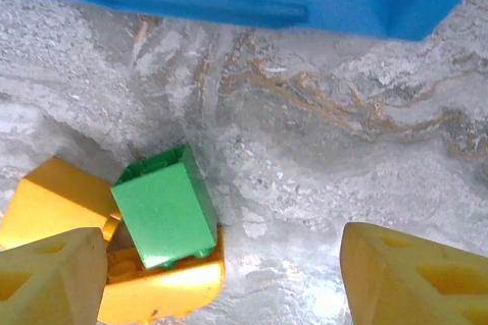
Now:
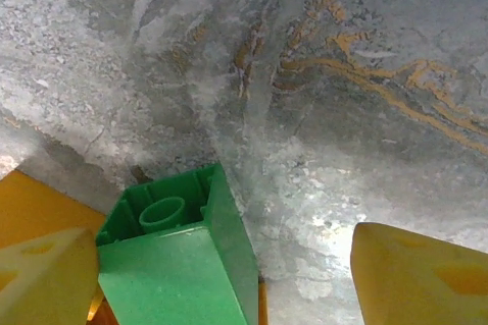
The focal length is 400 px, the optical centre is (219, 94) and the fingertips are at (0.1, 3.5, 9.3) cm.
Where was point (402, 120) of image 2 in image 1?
[297, 109]
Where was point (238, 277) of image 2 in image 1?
[201, 203]
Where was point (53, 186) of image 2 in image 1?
[78, 167]
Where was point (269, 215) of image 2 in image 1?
[221, 177]
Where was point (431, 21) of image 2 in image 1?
[304, 50]
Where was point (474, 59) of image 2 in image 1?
[332, 70]
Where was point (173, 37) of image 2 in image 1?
[157, 64]
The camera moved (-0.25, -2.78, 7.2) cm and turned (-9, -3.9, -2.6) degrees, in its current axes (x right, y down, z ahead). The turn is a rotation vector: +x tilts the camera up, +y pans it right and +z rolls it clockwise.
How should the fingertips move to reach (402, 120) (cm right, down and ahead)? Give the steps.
In image 1: (297, 109)
Lens distortion: small
Corrected for the turn = (297, 109) rotated by (9, 3.9, 2.6) degrees = (327, 50)
Shift in x = 327 - 402 = -75 px
Pixels from centre = 327 - 219 = 108 px
Depth = (focal length * move right - pixels from centre * move ahead) / shift = (400 * (-0.25) - 108 * 7.2) / (-75) = (-100 - 777.6) / (-75) = -877.6 / (-75) = 11.7 cm
Right of the camera = (x - centre x) * depth / focal length = (402 - 219) * 11.7 / 400 = 5.4 cm
Down from the camera = (y - centre y) * depth / focal length = (120 - 94) * 11.7 / 400 = 0.8 cm
From the fingertips = (right, down, depth) - fingertips = (5.4, 0.8, 11.7) - (0.1, 3.5, 9.3) = (5.3, -2.7, 2.4) cm
Between the fingers? no
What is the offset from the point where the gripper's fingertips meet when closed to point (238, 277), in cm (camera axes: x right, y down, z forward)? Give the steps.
In image 1: (201, 203)
Lens distortion: small
Corrected for the turn = (201, 203) rotated by (9, 3.9, 2.6) degrees = (225, 137)
Shift in y = 137 - 277 = -140 px
Pixels from centre = 137 - 94 = 43 px
Depth = (focal length * move down - pixels from centre * move ahead) / shift = (400 * (-2.78) - 43 * 7.2) / (-140) = (-1112 - 309.6) / (-140) = -1421.6 / (-140) = 10.2 cm
Right of the camera = (x - centre x) * depth / focal length = (238 - 219) * 10.2 / 400 = 0.5 cm
Down from the camera = (y - centre y) * depth / focal length = (277 - 94) * 10.2 / 400 = 4.7 cm
From the fingertips = (right, down, depth) - fingertips = (0.5, 4.7, 10.2) - (0.1, 3.5, 9.3) = (0.4, 1.2, 0.9) cm
Between the fingers? maybe
